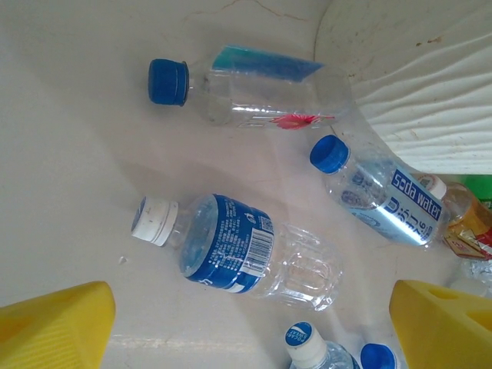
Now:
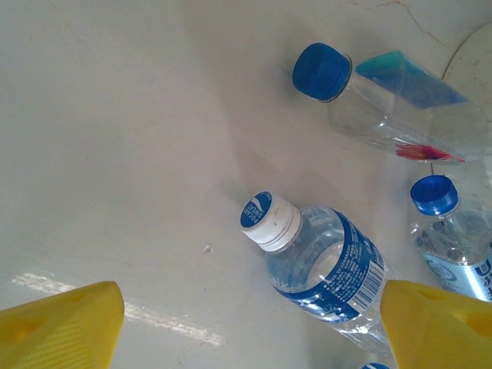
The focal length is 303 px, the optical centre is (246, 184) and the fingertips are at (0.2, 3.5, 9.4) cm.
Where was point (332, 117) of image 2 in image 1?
[202, 114]
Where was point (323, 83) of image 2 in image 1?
[167, 91]
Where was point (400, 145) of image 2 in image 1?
[272, 121]
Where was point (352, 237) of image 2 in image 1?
[227, 213]
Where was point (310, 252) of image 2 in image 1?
[199, 236]
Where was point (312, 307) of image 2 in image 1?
[216, 283]
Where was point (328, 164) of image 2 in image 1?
[219, 155]
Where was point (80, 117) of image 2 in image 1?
out of view
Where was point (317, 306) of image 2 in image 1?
[217, 281]
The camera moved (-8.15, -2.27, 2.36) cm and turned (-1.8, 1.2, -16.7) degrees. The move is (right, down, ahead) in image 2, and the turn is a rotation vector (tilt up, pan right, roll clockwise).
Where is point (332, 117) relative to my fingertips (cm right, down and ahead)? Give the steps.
Same point in image 1: (202, 114)
Lens distortion: small
Without the rotation = (202, 114) rotated by (1.8, -1.2, 16.7) degrees = (219, 93)
Disparity in x = 219 - 332 = -113 px
Pixels from centre = 219 - 246 = -27 px
Depth = (focal length · move right - pixels from centre · move ahead) / disparity = (303 · (-8.15) - (-27) · 2.36) / (-113) = (-2469.45 - (-63.72)) / (-113) = -2405.73 / (-113) = 21.3 cm
Right of the camera = (x - centre x) · depth / focal length = (332 - 246) · 21.3 / 303 = 6.0 cm
Down from the camera = (y - centre y) · depth / focal length = (117 - 184) · 21.3 / 303 = -4.7 cm
Offset = (right, down, depth) - fingertips = (6.0, -4.7, 21.3) - (0.2, 3.5, 9.4) = (5.8, -8.2, 11.9) cm
Between the fingers? no
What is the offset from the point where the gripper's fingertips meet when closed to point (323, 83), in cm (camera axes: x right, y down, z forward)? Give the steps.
Same point in image 1: (167, 91)
Lens distortion: small
Without the rotation = (167, 91) rotated by (1.8, -1.2, 16.7) degrees = (191, 60)
Disparity in x = 191 - 323 = -132 px
Pixels from centre = 191 - 246 = -55 px
Depth = (focal length · move right - pixels from centre · move ahead) / disparity = (303 · (-8.15) - (-55) · 2.36) / (-132) = (-2469.45 - (-129.8)) / (-132) = -2339.65 / (-132) = 17.7 cm
Right of the camera = (x - centre x) · depth / focal length = (323 - 246) · 17.7 / 303 = 4.5 cm
Down from the camera = (y - centre y) · depth / focal length = (83 - 184) · 17.7 / 303 = -5.9 cm
Offset = (right, down, depth) - fingertips = (4.5, -5.9, 17.7) - (0.2, 3.5, 9.4) = (4.3, -9.4, 8.3) cm
Between the fingers? no
